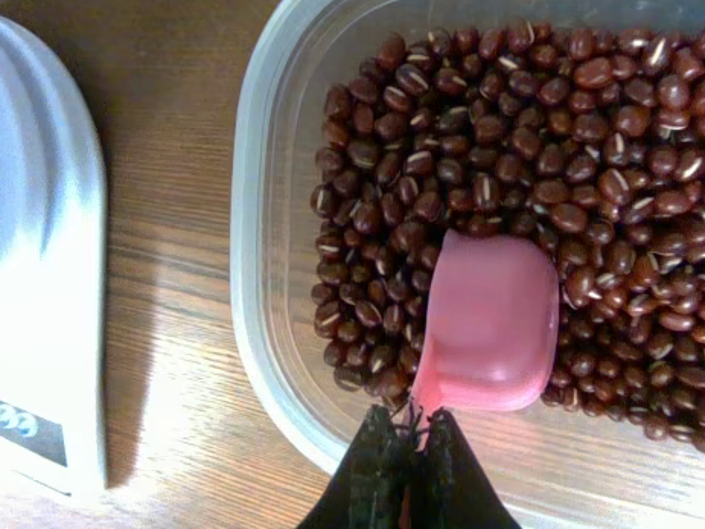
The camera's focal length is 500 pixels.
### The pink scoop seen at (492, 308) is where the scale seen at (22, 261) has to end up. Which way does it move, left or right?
right

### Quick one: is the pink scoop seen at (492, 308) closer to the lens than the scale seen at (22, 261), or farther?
closer

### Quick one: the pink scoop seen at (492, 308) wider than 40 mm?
no

